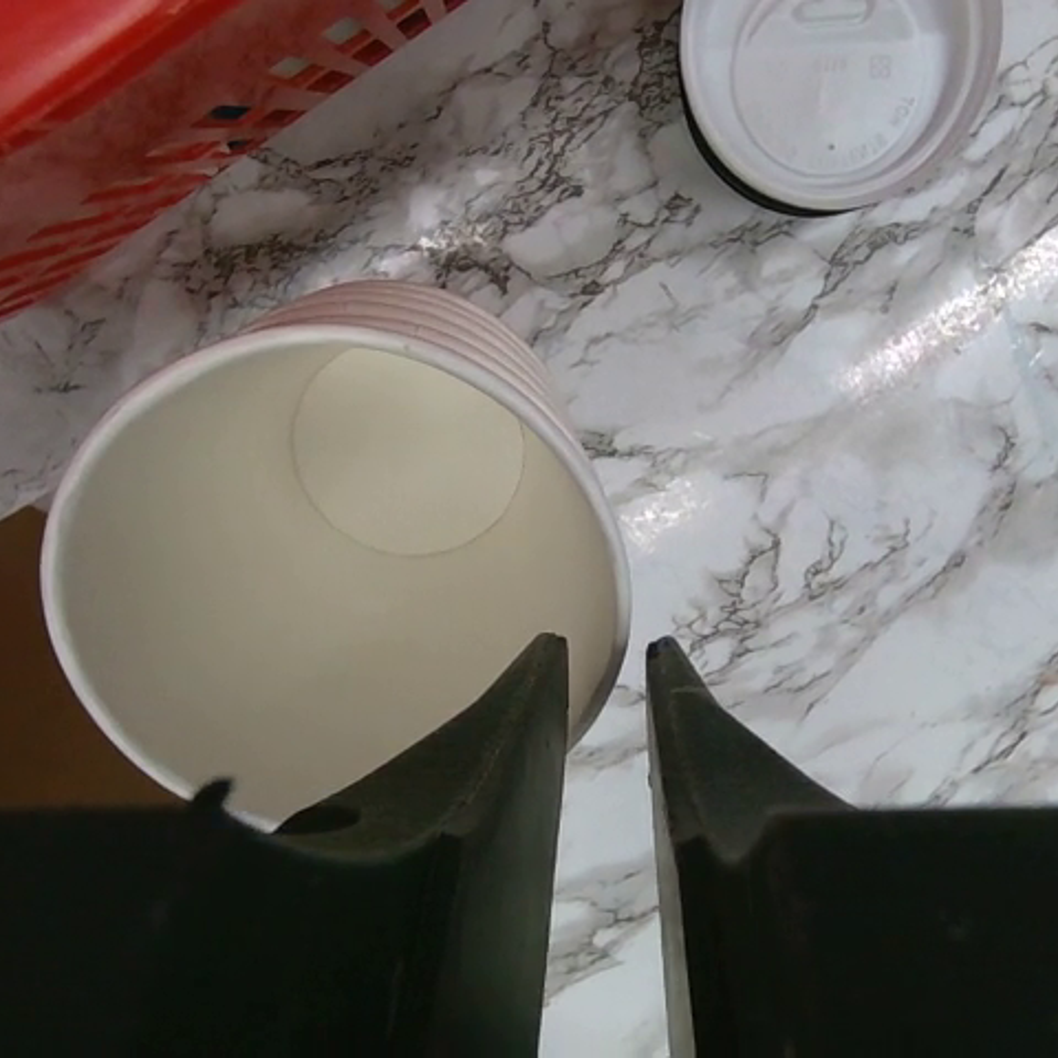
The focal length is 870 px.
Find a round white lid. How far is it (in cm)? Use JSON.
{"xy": [823, 104], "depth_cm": 26.2}
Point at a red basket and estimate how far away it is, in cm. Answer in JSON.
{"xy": [197, 71], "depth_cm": 14.9}
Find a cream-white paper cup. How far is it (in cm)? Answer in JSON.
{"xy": [318, 530], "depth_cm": 22.2}
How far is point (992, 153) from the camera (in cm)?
31.1
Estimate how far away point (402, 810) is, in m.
0.07
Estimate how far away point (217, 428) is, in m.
0.17
